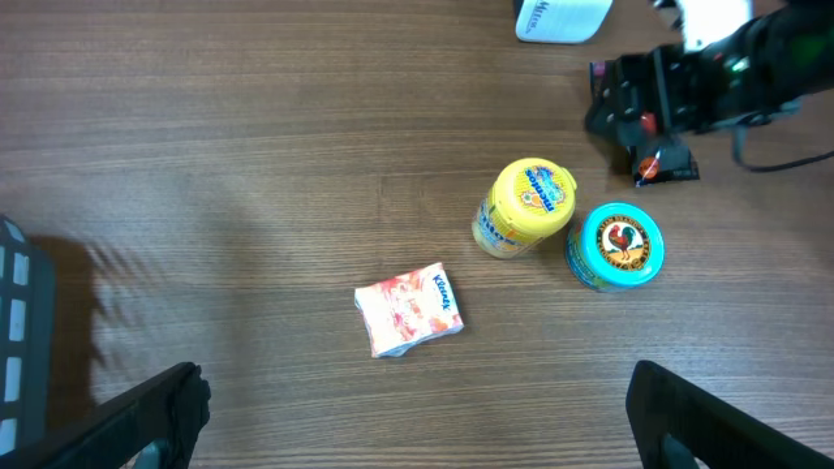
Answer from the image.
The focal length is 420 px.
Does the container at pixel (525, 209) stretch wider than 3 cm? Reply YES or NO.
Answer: YES
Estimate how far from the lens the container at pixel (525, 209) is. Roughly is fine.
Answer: Depth: 28 cm.
